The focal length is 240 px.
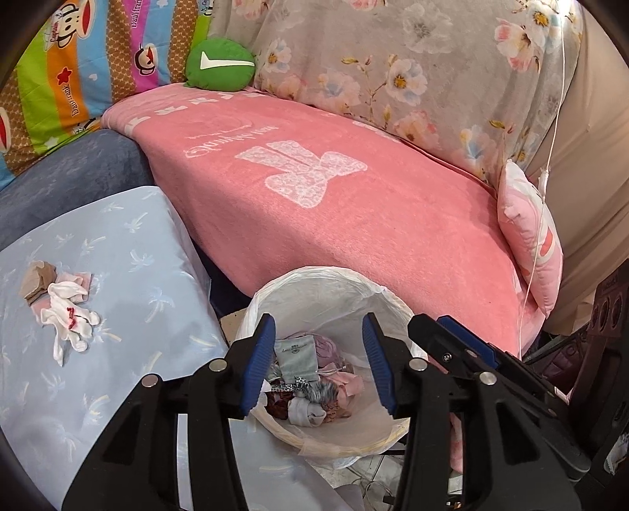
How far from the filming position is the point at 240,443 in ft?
0.579

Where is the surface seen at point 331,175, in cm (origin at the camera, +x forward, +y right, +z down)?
(48.0, 2.4, -16.8)

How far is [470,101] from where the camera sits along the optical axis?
56.4 cm

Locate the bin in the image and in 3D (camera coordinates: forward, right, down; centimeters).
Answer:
(326, 283), at (34.8, 0.9, 3.8)

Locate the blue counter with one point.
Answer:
[130, 244]

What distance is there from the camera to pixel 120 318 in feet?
0.713

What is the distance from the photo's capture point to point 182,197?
48.3cm

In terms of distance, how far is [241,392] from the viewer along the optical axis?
0.228 ft

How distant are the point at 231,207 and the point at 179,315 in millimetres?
221

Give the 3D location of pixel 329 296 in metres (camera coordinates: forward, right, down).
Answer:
(0.371, 0.014, 0.062)

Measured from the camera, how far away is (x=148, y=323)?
22.9 cm

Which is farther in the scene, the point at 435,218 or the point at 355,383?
the point at 435,218

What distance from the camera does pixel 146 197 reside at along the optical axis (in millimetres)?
367

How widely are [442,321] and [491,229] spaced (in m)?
0.534

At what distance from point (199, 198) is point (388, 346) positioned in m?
0.471

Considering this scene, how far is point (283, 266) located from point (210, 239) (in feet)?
0.671

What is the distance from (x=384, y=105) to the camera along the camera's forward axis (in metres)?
0.744

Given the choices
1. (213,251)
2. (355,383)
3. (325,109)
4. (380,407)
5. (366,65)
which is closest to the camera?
(380,407)

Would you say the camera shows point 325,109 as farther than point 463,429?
Yes
